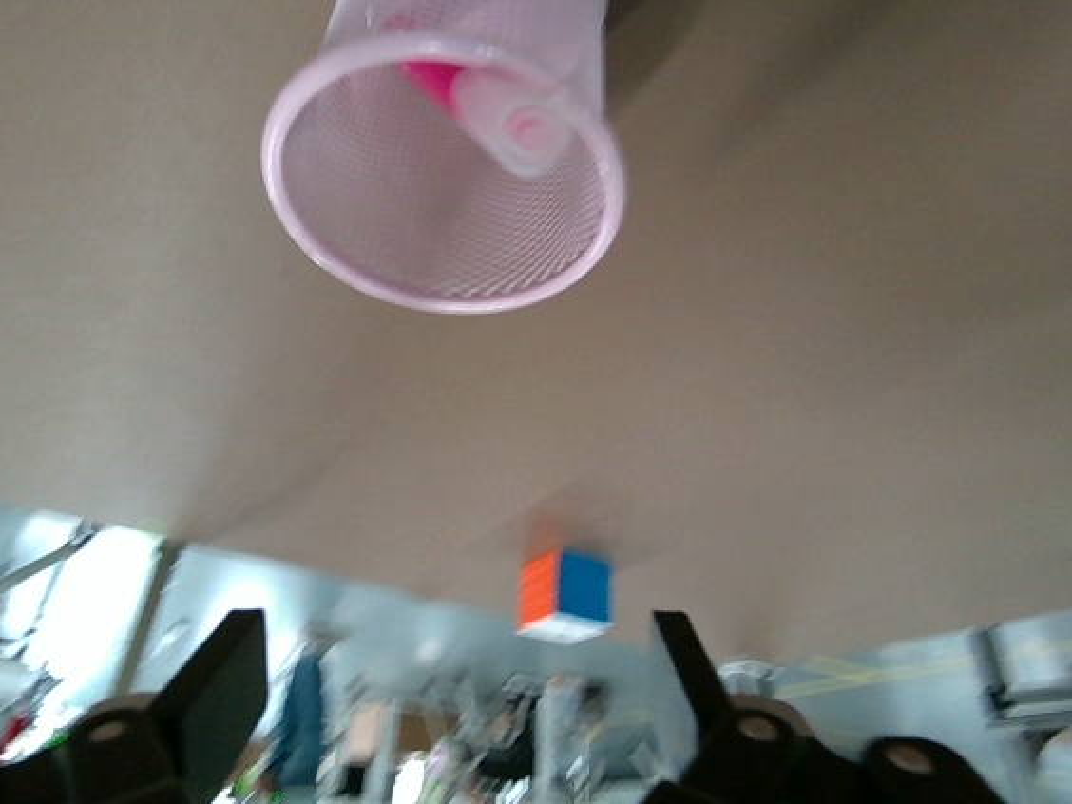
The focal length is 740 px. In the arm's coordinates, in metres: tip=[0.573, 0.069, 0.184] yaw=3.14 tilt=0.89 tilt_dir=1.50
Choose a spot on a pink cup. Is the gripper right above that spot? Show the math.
Pink cup: at (447, 139)
Where the gripper would land: (495, 280)
Gap right in the picture ≈ -0.019 m
Gap up in the picture ≈ 0.012 m
Picture right, in the arm's axes = (cos(yaw), sin(yaw)) = (cos(3.14), sin(3.14)) = (-1.000, 0.002)
Picture up, in the arm's axes = (-sin(yaw), cos(yaw)) = (-0.002, -1.000)
Move = gap right * picture right + gap up * picture up = -0.019 * (-1.000, 0.002) + 0.012 * (-0.002, -1.000) = (0.019, -0.012) m
Target = tip + move = (0.573, 0.069) + (0.019, -0.012) = (0.592, 0.057) m
Length of the move = sqrt(0.019^2 + (-0.012)^2) = 0.022 m
Lined up (within 0.02 m)? 0.022 >= 0.02, so no
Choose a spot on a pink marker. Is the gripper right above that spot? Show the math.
Pink marker: at (493, 113)
Where the gripper would land: (495, 280)
Gap right in the picture ≈ -0.001 m
Gap up in the picture ≈ 0.040 m
Picture right, in the arm's axes = (cos(yaw), sin(yaw)) = (cos(3.14), sin(3.14)) = (-1.000, 0.002)
Picture up, in the arm's axes = (-sin(yaw), cos(yaw)) = (-0.002, -1.000)
Move = gap right * picture right + gap up * picture up = -0.001 * (-1.000, 0.002) + 0.040 * (-0.002, -1.000) = (0.001, -0.040) m
Target = tip + move = (0.573, 0.069) + (0.001, -0.040) = (0.574, 0.029) m
Length of the move = sqrt(0.001^2 + (-0.040)^2) = 0.040 m
Lined up (within 0.02 m)? 0.040 >= 0.02, so no
